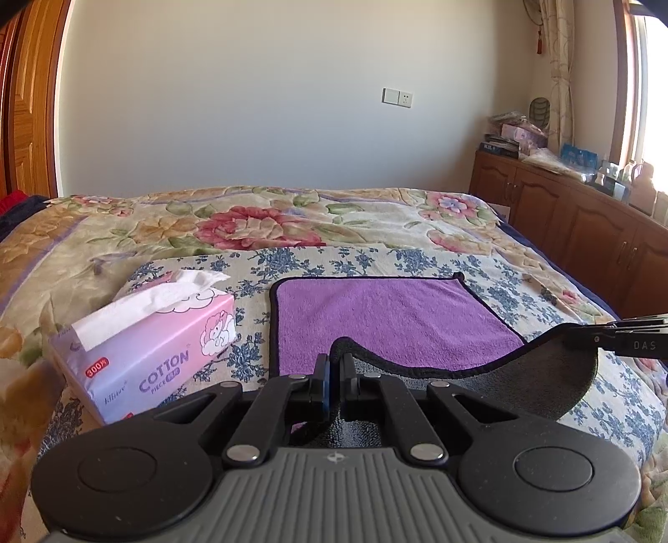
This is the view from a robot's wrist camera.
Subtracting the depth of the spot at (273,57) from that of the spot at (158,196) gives -445 millimetres.
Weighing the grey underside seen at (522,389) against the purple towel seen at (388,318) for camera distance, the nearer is the grey underside.
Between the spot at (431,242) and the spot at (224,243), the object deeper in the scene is the spot at (431,242).
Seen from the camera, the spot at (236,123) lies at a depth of 1338 millimetres.
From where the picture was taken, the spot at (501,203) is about 1519 millimetres away.
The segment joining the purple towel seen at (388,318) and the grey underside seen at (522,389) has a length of 181 millimetres.
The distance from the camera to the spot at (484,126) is 1589 millimetres.
